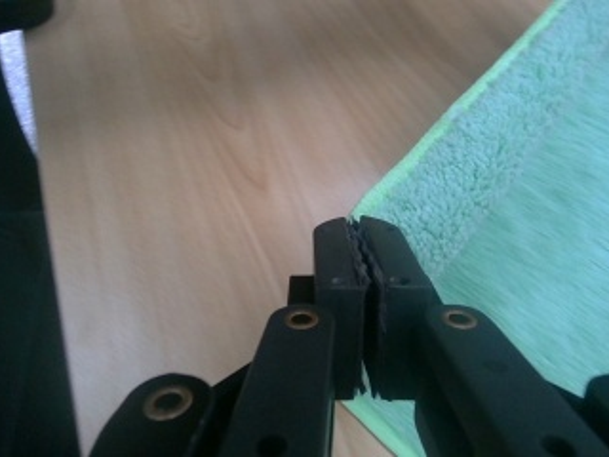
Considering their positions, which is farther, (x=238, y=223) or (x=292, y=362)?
(x=238, y=223)

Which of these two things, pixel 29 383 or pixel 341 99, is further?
pixel 341 99

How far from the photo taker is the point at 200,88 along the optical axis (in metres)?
0.234

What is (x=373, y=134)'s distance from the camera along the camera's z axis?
8.32 inches

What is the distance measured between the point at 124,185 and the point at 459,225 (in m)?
0.159

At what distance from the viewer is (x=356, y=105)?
221mm

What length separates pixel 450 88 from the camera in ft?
0.733

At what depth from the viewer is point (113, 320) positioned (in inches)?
6.85

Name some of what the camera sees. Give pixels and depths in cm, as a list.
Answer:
- towel (579, 208): 18.6 cm

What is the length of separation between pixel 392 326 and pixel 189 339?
11.5 centimetres

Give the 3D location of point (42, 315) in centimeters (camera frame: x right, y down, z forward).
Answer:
(-11.4, 3.8, 18.3)

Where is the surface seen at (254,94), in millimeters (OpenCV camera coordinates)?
(-28, -74, 230)

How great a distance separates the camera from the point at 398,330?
76mm

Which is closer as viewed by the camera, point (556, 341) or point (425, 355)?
point (425, 355)

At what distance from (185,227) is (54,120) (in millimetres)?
107

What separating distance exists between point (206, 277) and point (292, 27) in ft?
0.545

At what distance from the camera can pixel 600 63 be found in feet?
0.746

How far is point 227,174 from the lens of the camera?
0.674 feet
